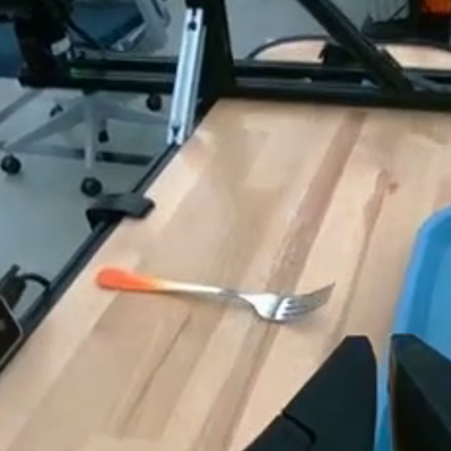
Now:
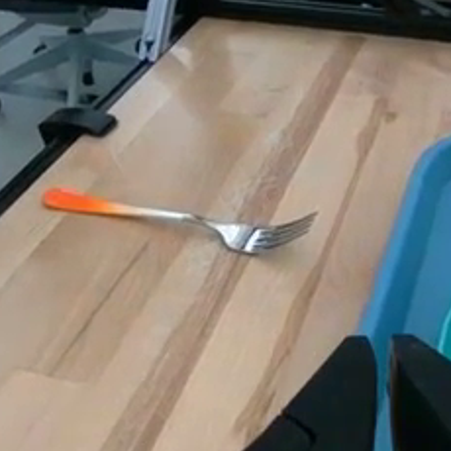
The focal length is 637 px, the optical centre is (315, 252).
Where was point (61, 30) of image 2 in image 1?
[76, 92]
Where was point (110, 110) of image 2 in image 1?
[147, 193]
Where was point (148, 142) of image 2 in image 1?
[182, 221]
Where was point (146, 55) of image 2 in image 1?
[173, 140]
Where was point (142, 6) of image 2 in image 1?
[166, 92]
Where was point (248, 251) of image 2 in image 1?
[277, 320]
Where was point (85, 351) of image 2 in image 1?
[146, 414]
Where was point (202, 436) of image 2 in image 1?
out of view
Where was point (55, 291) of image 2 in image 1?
[116, 361]
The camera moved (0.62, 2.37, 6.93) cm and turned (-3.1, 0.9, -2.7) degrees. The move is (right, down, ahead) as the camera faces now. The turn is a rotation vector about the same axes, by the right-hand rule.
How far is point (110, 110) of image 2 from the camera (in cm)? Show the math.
Same point in image 1: (147, 193)
Lens distortion: small
With the camera's turn undone = (147, 193) rotated by (3.1, -0.9, 2.7) degrees = (139, 150)
Disparity in y = 150 − 110 = 40 px
Pixels from centre = 150 − 252 = -102 px
Depth = (focal length × move down − pixels from centre × move ahead) ÷ disparity = (637 × 2.37 − (-102) × 6.93) ÷ 40 = (1509.69 − (-706.86)) ÷ 40 = 2216.55 ÷ 40 = 55.4 cm
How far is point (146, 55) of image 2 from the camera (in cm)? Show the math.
Same point in image 1: (173, 140)
Lens distortion: small
With the camera's turn undone = (173, 140) rotated by (3.1, -0.9, 2.7) degrees = (167, 97)
Disparity in y = 97 − 55 = 42 px
Pixels from centre = 97 − 252 = -155 px
Depth = (focal length × move down − pixels from centre × move ahead) ÷ disparity = (637 × 2.37 − (-155) × 6.93) ÷ 42 = (1509.69 − (-1074.15)) ÷ 42 = 2583.84 ÷ 42 = 61.5 cm
